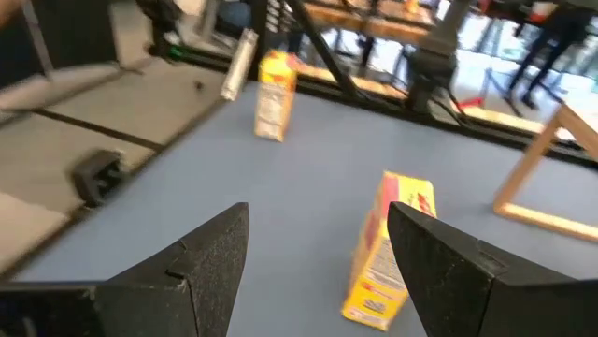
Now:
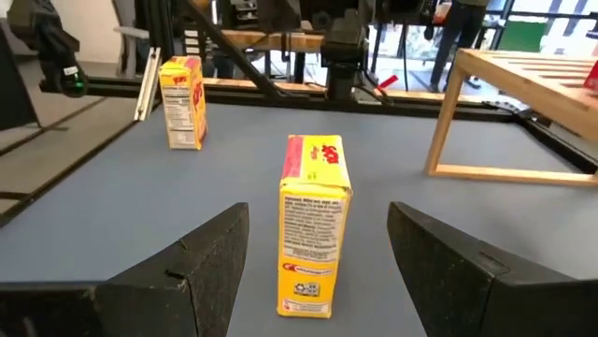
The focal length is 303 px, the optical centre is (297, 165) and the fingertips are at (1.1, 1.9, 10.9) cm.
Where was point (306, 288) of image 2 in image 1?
[374, 305]
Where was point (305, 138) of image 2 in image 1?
[399, 179]
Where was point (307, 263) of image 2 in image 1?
[383, 288]
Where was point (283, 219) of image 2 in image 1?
[374, 252]
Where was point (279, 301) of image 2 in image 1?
[347, 307]
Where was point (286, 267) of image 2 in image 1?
[363, 285]
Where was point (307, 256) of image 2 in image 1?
[385, 283]
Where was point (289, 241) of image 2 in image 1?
[373, 268]
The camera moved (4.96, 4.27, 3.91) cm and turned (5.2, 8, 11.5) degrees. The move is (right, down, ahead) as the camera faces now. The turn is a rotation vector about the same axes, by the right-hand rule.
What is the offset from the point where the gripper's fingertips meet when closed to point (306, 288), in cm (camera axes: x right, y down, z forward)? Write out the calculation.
Match in image 1: (374, 305)
Lens distortion: small
With the camera's turn undone = (374, 305) rotated by (-5.2, -8, -11.5) degrees = (362, 320)
Shift in x = 362 - 306 = 56 px
Pixels from centre = 362 - 297 = 65 px
Depth = (focal length * move right - pixels from centre * move ahead) / shift = (303 * 4.96 - 65 * 3.91) / 56 = (1502.88 - 254.15) / 56 = 1248.73 / 56 = 22.3 cm
Right of the camera: about 0.7 cm
Down from the camera: about 9.2 cm
From the fingertips = (right, down, depth) - fingertips = (0.7, 9.2, 22.3) - (1.1, 1.9, 10.9) = (-0.4, 7.3, 11.4) cm
If I closed now, would that point be between the fingertips? no
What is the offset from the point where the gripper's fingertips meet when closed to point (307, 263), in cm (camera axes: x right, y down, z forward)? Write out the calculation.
Match in image 1: (383, 288)
Lens distortion: small
With the camera's turn undone = (383, 288) rotated by (-5.2, -8, -11.5) degrees = (367, 300)
Shift in x = 367 - 307 = 60 px
Pixels from centre = 367 - 297 = 70 px
Depth = (focal length * move right - pixels from centre * move ahead) / shift = (303 * 4.96 - 70 * 3.91) / 60 = (1502.88 - 273.7) / 60 = 1229.18 / 60 = 20.5 cm
Right of the camera = (x - centre x) * depth / focal length = (307 - 297) * 20.5 / 303 = 0.7 cm
Down from the camera = (y - centre y) * depth / focal length = (263 - 165) * 20.5 / 303 = 6.6 cm
From the fingertips = (right, down, depth) - fingertips = (0.7, 6.6, 20.5) - (1.1, 1.9, 10.9) = (-0.4, 4.7, 9.6) cm
If I closed now, would that point be between the fingertips? no
